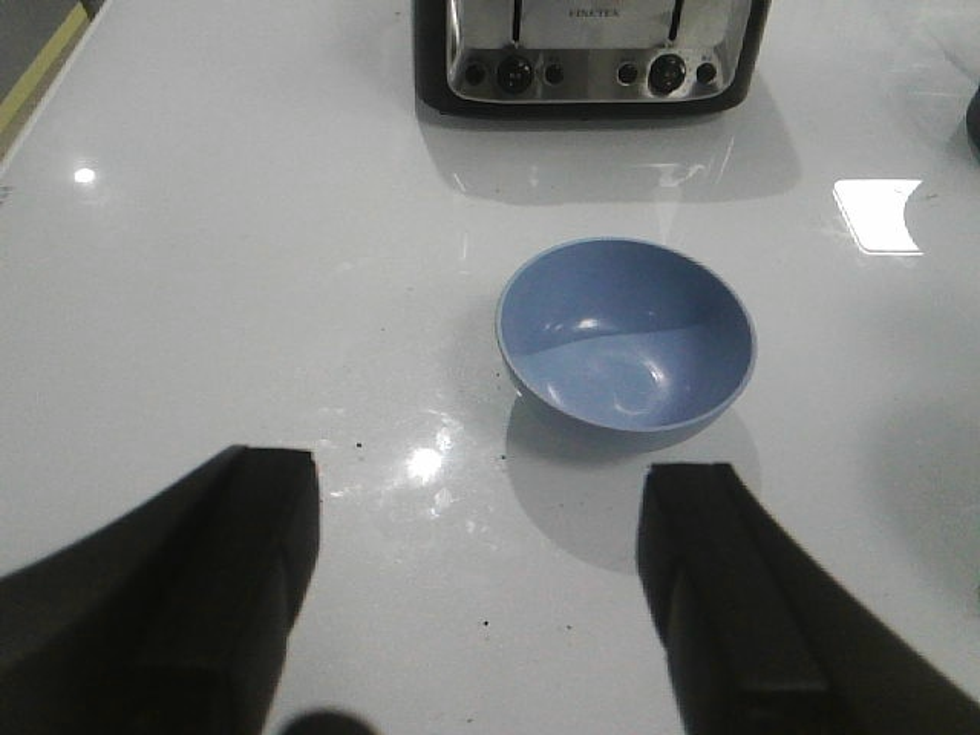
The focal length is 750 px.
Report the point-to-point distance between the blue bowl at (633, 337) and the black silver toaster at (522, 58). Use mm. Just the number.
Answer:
240
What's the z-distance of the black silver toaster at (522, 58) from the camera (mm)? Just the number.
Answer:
558
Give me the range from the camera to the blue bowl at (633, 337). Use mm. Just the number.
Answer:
451
